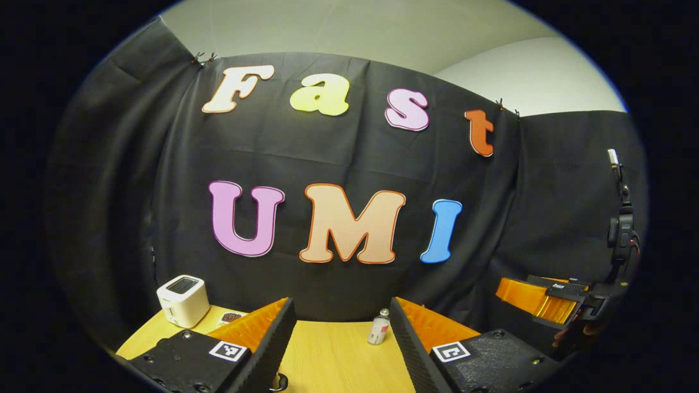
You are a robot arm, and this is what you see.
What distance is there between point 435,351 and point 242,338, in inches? Around 3.8 inches
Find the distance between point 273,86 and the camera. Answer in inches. Around 27.2 inches
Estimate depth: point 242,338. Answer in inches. Around 2.8 inches
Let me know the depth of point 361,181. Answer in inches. Around 27.8 inches
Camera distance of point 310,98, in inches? Around 27.9 inches
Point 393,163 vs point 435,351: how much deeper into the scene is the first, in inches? Around 26.3 inches
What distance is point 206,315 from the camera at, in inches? Around 20.0 inches
